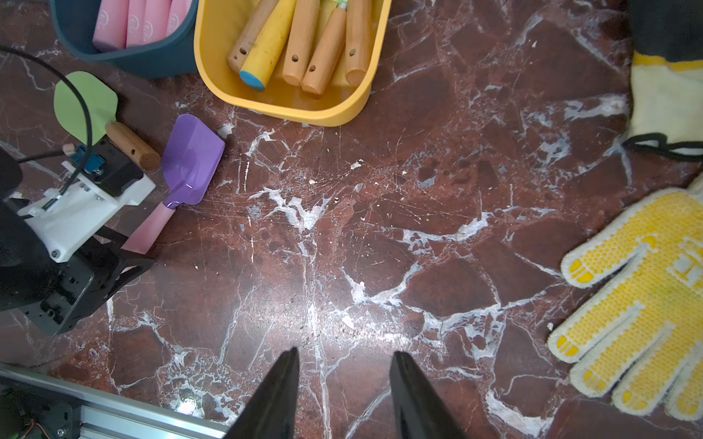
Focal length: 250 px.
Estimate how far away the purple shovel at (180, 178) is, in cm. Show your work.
Physical span ≈ 14.8 cm
Opposite edges: (154, 241), (204, 124)
Span in pixels = sqrt((204 - 154)^2 + (241 - 124)^2) = 127 px
Distance from the camera = focal length * physical span / span in pixels = 250 * 14.8 / 127 = 29.1 cm
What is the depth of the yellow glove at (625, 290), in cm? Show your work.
Physical span ≈ 17.4 cm
Opposite edges: (625, 211), (625, 412)
Span in pixels = 412 - 211 = 201 px
Distance from the camera = focal length * physical span / span in pixels = 250 * 17.4 / 201 = 21.6 cm
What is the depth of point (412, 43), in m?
0.250
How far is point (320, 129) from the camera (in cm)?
27.0
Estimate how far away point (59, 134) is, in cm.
32.9
